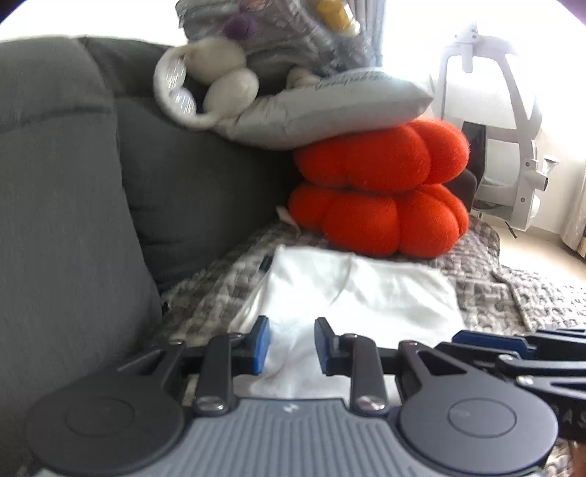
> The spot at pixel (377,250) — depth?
41.4 centimeters.
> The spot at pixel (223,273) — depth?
39.1 centimeters.
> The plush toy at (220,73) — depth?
36.8 centimeters.
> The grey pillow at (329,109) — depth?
35.7 centimeters.
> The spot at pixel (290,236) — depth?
48.9 centimeters.
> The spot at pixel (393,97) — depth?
31.9 centimeters.
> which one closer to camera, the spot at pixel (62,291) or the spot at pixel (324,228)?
The spot at pixel (62,291).
